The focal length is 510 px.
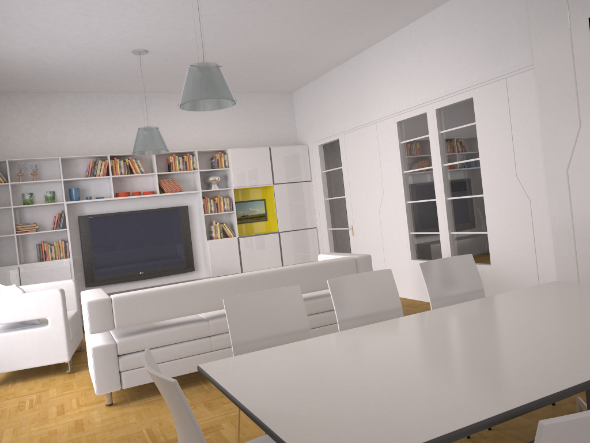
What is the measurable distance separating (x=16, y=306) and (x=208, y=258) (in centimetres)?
358

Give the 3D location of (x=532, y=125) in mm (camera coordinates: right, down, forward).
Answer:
(2283, -821, 4918)

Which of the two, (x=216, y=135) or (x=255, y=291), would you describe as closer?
(x=255, y=291)

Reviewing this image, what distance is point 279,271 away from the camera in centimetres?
459

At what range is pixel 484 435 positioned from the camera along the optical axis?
2869 mm

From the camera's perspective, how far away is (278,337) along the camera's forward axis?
2884 mm

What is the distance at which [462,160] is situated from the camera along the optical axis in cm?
584

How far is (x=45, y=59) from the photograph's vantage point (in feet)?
20.3

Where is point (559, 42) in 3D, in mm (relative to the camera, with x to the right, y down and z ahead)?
(2277, -1445, 4404)

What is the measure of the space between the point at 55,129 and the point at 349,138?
4.44 meters

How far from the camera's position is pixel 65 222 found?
7.60 metres

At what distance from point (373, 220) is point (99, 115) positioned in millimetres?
4512

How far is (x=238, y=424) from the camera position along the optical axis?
8.91 feet

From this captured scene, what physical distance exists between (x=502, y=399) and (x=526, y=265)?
394 cm

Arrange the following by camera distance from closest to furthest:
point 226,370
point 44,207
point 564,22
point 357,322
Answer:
point 226,370 → point 357,322 → point 564,22 → point 44,207

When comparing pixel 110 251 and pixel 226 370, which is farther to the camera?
pixel 110 251

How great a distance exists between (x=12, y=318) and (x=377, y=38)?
537 cm

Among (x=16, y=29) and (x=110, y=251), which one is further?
(x=110, y=251)

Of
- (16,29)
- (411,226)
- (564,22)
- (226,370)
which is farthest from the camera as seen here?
(411,226)

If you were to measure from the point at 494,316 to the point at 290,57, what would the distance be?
544cm

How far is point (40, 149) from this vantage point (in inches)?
298

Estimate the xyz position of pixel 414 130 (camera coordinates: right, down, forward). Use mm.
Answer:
(1529, -1031, 6534)

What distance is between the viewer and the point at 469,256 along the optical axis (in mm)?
3592
